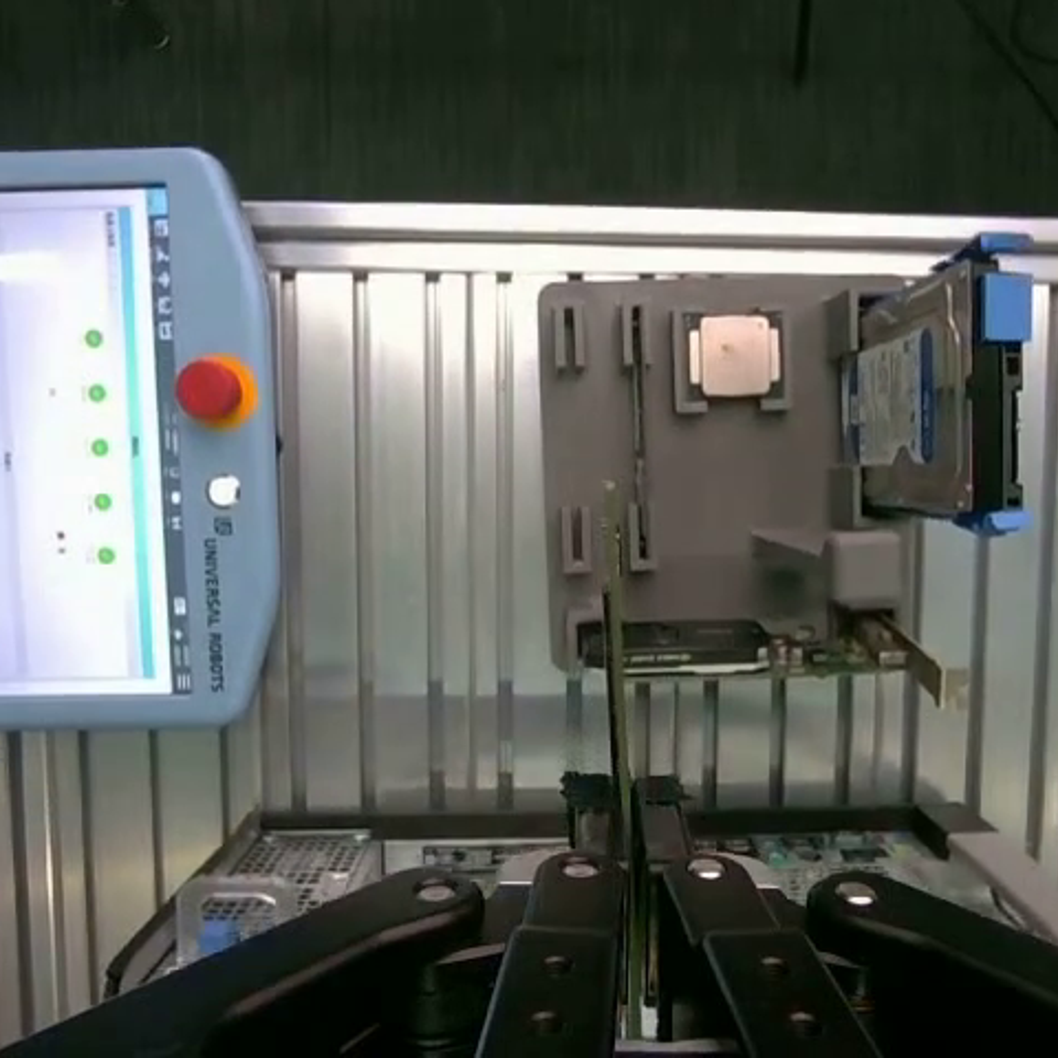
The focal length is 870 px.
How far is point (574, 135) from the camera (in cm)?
127.8
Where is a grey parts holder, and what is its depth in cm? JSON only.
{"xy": [713, 494], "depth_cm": 48.4}
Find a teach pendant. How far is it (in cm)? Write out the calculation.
Pixel: (54, 441)
Endpoints: (83, 150), (83, 728)
Size in the image = 728 - 150 = 578 px
Actual size ≈ 29.5 cm
Distance from the camera = focal length * actual size / size in the image = 870 * 29.5 / 578 = 44.4 cm
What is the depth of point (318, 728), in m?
0.49
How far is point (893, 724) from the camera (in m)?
0.51
